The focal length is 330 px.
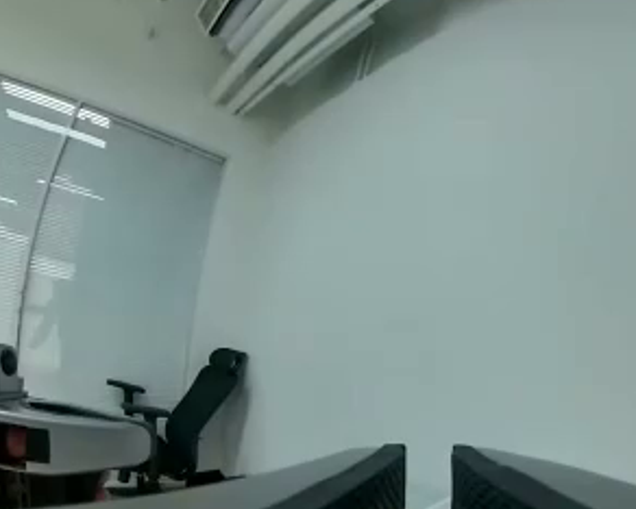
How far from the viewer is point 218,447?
217.8 centimetres

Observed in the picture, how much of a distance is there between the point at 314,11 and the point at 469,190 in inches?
51.93

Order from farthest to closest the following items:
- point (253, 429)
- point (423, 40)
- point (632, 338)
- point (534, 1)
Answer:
1. point (253, 429)
2. point (423, 40)
3. point (534, 1)
4. point (632, 338)

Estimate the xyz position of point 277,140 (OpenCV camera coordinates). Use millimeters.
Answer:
(-320, -847, 2506)

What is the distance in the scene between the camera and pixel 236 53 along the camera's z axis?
6.593ft

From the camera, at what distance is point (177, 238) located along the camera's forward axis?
7.448 ft

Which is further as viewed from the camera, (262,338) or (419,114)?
(262,338)

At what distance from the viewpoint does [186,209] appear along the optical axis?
2.313 meters

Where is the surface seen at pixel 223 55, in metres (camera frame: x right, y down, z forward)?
(-0.785, -1.502, 2.440)

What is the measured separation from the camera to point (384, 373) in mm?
1118

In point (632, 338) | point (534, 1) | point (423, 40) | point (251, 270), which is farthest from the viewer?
point (251, 270)

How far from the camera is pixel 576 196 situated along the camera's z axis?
0.696 m

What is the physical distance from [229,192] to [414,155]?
1555 millimetres

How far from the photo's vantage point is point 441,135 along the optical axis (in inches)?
45.97

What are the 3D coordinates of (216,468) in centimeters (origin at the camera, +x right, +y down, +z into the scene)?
(-79.1, 147.1, 214.4)

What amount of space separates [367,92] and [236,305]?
1.605 metres

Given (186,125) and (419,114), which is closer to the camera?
(419,114)

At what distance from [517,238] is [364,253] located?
654mm

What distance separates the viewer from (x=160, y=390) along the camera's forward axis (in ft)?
6.920

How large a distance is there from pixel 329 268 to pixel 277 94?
181.6 centimetres

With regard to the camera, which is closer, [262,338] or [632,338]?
[632,338]

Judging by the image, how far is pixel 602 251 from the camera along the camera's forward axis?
610mm

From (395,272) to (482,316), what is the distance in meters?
0.399
